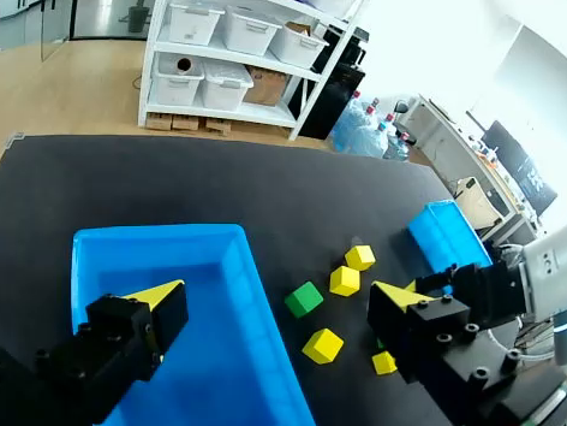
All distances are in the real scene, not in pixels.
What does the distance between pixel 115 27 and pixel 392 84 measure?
3230 mm

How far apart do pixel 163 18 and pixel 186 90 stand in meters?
0.509

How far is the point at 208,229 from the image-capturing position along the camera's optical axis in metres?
0.238

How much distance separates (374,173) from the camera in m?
0.593

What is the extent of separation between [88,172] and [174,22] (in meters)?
1.133

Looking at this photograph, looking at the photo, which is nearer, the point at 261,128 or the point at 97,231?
the point at 97,231

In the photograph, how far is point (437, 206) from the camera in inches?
19.77

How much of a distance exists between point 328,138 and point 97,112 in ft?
5.889

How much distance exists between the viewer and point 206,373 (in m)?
0.209

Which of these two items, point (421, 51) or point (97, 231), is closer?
point (97, 231)

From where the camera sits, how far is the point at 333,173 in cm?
51.3

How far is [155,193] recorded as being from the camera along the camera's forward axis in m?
0.312

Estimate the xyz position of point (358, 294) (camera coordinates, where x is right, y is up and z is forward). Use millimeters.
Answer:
(111, -121, 351)

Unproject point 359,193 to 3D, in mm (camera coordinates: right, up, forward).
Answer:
(160, 40, 512)

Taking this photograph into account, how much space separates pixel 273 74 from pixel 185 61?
607 mm

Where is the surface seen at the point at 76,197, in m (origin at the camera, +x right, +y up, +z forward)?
(-0.269, 0.013, 0.248)

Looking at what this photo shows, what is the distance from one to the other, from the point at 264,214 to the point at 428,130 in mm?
3379

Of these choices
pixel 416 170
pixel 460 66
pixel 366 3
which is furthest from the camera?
pixel 460 66

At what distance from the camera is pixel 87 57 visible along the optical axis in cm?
149.7

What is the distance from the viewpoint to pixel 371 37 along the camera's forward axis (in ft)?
6.332

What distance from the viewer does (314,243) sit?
14.85 inches

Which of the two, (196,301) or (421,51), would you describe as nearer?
(196,301)

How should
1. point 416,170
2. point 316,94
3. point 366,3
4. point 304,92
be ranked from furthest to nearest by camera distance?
point 304,92
point 316,94
point 366,3
point 416,170
